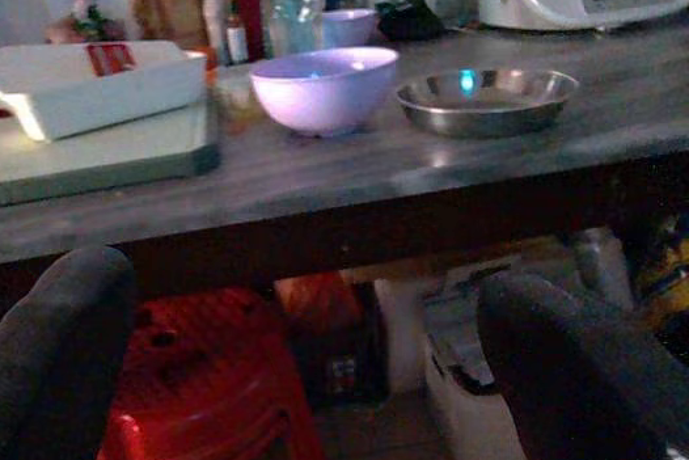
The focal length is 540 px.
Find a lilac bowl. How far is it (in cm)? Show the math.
Pixel: (324, 92)
Opposite edges: (261, 103), (392, 83)
Size in the image = sqrt((392 - 261)**2 + (103 - 83)**2) = 133 px
True size ~ 11.9 cm
Depth = focal length * true size / size in the image = 540 * 11.9 / 133 = 48.3 cm
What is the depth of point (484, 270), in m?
0.983
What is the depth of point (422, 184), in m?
0.404
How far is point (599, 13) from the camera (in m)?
0.730
